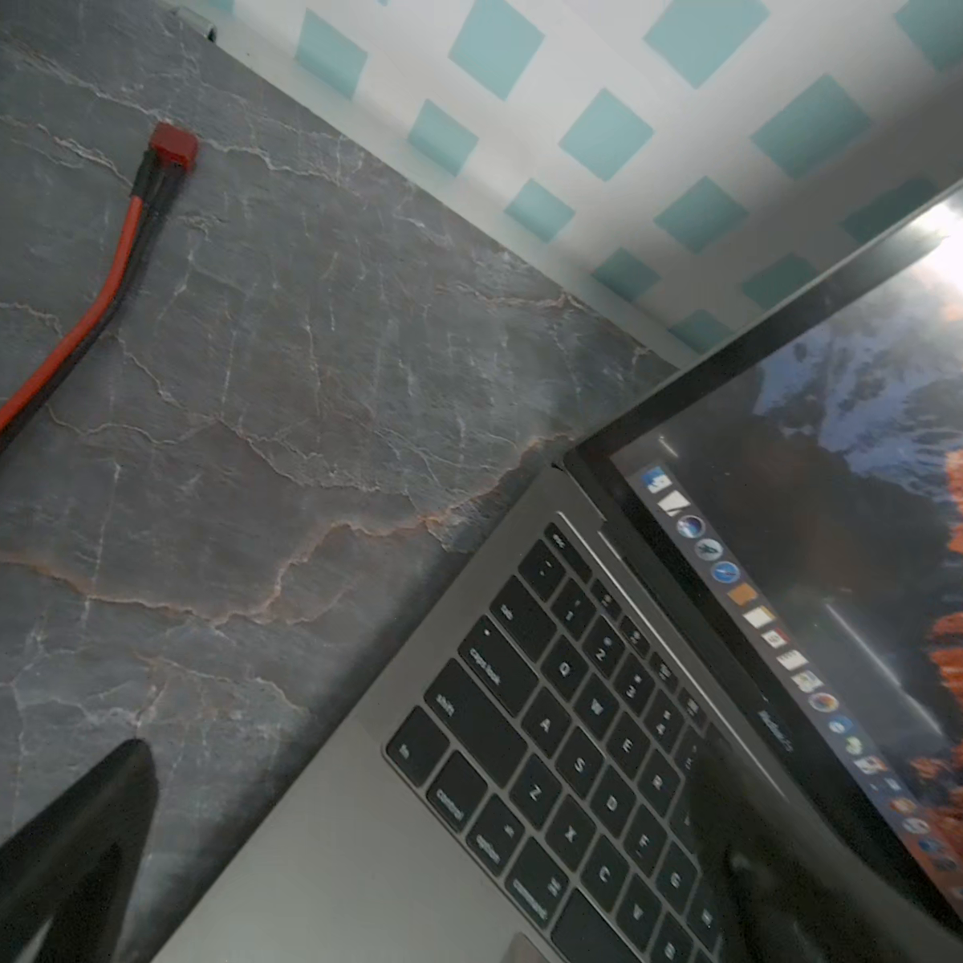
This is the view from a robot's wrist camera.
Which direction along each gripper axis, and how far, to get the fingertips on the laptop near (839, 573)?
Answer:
Right by 15.5 centimetres, down by 3.3 centimetres, forward by 9.6 centimetres
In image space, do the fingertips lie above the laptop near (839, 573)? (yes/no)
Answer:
No
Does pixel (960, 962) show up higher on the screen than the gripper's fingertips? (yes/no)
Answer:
No
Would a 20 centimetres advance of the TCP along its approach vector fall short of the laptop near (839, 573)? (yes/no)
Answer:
No
